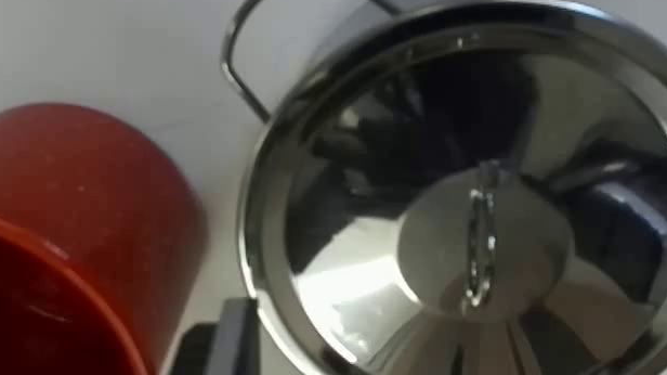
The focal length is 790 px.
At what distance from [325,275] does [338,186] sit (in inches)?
0.81

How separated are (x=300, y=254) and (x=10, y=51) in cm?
11.5

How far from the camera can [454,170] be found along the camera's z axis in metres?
0.158

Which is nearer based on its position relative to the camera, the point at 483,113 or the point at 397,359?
the point at 483,113

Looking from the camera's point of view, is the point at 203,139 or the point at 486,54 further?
the point at 203,139

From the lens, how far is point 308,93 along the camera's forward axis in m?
0.152

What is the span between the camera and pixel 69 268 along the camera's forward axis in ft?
0.519

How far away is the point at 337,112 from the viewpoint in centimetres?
15.5

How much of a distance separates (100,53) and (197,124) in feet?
0.107

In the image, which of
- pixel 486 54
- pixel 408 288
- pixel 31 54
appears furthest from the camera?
pixel 31 54

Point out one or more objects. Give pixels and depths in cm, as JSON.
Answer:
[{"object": "thin loop handle", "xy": [482, 248], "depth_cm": 16.3}, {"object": "round silver lid", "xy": [528, 251], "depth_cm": 16.3}, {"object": "red mug", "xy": [63, 205], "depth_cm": 17.5}]

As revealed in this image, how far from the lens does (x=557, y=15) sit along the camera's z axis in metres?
0.143

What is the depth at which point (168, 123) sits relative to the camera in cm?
23.1

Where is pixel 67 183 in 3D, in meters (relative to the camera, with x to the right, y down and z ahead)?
(-0.062, -0.001, 0.185)

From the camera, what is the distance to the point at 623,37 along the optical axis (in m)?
0.143

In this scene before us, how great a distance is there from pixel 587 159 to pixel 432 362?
55 mm

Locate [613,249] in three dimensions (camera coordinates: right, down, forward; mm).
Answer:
(57, 13, 161)

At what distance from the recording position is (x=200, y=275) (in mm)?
251
